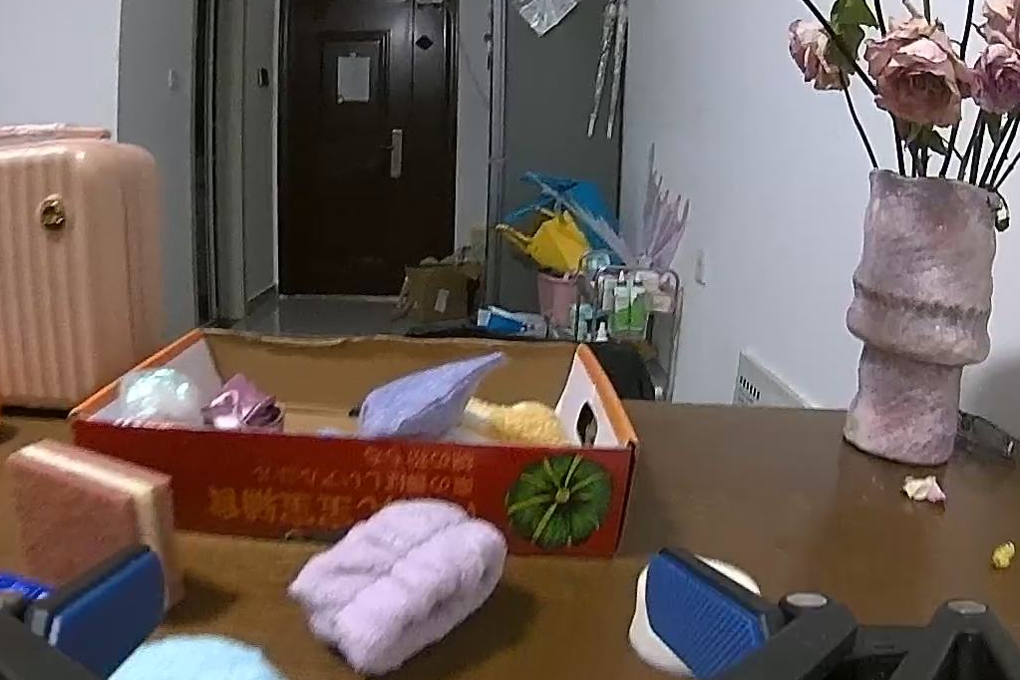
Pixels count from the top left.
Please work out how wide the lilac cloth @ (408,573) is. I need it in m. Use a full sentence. The lilac cloth @ (408,573) is approximately 0.063 m in width.
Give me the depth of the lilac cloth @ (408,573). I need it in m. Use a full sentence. The depth of the lilac cloth @ (408,573) is 0.309 m.
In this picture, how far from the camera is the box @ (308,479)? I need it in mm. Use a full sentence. The box @ (308,479) has a depth from the camera of 404 mm.
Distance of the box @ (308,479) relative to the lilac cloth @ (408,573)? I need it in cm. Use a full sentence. Going straight from the lilac cloth @ (408,573) to the box @ (308,479) covers 11.3 cm.
